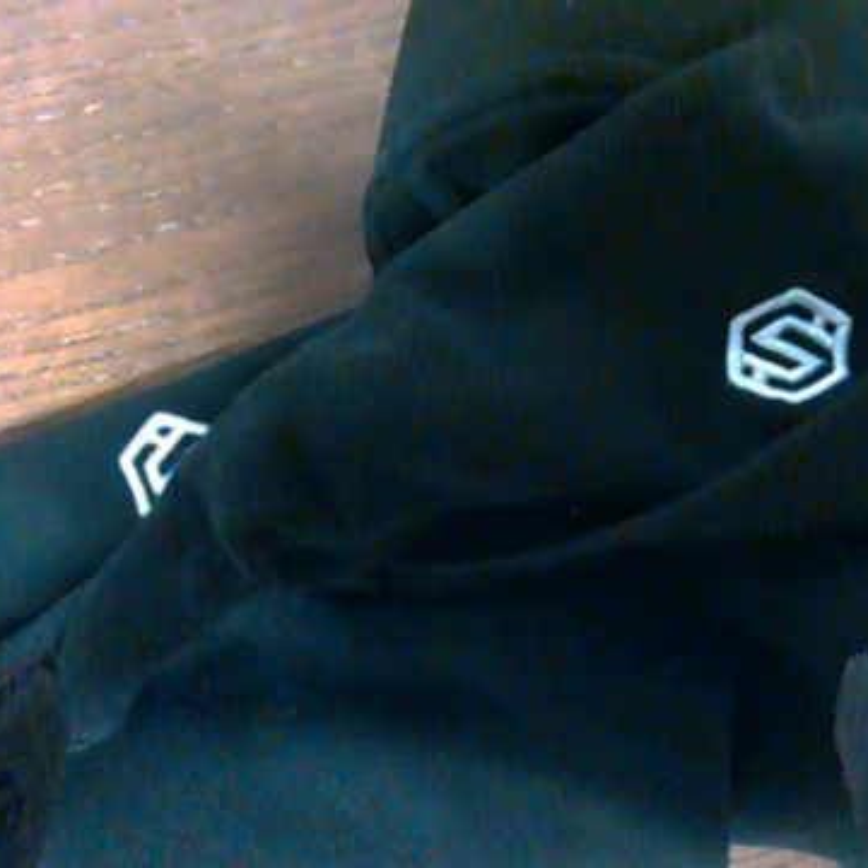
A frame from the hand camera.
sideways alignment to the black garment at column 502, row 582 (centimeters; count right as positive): 1.2
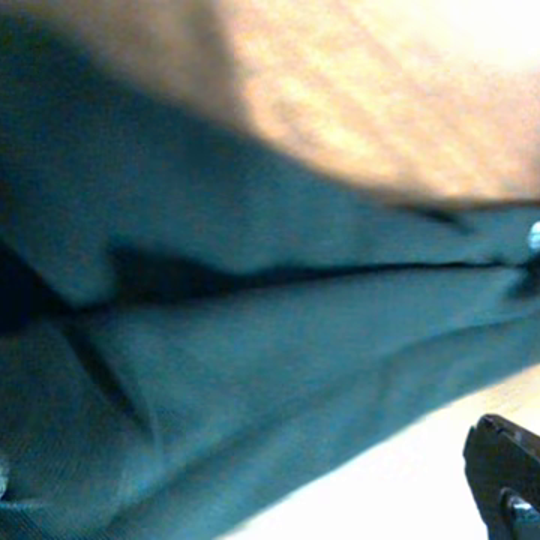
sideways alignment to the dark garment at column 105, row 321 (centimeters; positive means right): -3.2
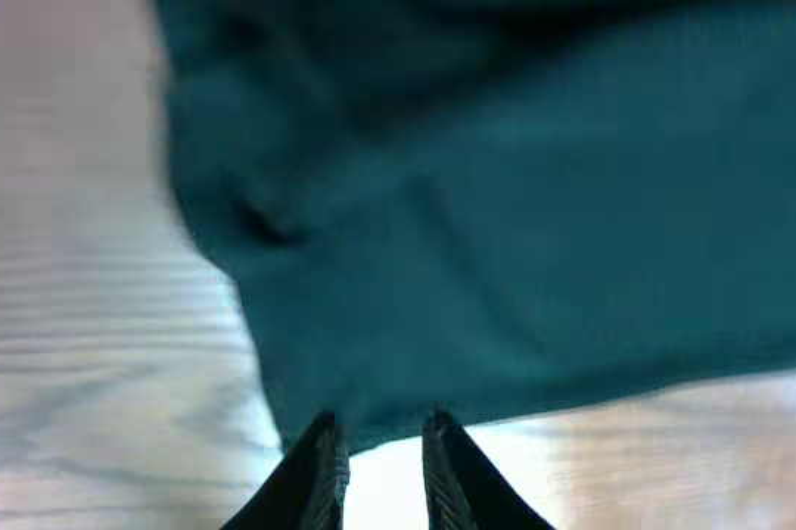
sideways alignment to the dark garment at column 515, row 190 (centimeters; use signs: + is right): 5.4
